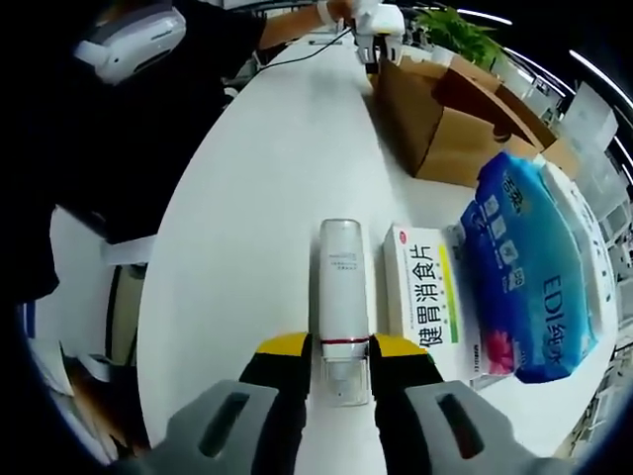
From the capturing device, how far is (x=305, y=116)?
0.263m

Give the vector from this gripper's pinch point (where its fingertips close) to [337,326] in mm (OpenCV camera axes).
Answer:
(-8, -7, -14)

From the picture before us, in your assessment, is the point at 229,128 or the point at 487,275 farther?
the point at 229,128

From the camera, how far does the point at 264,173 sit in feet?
0.664

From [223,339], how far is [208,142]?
254mm

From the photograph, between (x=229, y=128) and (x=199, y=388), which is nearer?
(x=199, y=388)

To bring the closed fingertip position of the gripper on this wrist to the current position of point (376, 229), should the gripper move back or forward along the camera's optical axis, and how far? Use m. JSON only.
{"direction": "forward", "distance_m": 0.050}

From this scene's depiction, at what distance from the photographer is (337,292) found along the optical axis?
123mm

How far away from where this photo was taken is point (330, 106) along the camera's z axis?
0.283 m

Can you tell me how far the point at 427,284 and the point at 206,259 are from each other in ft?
0.572

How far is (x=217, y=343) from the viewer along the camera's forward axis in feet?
0.407

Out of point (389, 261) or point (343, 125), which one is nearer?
point (389, 261)

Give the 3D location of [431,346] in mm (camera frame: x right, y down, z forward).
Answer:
(61, 65, 107)

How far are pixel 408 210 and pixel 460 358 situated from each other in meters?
0.139

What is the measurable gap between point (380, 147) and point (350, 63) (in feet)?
1.517

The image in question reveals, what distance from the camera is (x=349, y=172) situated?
0.208m

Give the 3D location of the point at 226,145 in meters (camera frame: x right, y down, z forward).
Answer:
(-0.138, -0.125, 0.226)

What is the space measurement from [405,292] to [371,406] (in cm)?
8.7

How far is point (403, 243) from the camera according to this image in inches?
5.53

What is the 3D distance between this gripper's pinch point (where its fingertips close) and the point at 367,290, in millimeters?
34

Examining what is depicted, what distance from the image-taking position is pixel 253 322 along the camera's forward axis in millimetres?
135

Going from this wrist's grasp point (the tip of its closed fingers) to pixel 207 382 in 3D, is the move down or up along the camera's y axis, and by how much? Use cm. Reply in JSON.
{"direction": "down", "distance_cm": 5.0}

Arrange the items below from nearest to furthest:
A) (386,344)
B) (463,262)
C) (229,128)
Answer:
(386,344) → (463,262) → (229,128)

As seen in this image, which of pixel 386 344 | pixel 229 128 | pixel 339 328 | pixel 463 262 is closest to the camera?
pixel 386 344

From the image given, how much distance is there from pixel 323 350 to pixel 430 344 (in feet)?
0.216

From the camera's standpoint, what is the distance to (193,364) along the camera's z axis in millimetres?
113

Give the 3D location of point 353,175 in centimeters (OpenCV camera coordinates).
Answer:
(2.1, -6.8, 20.7)
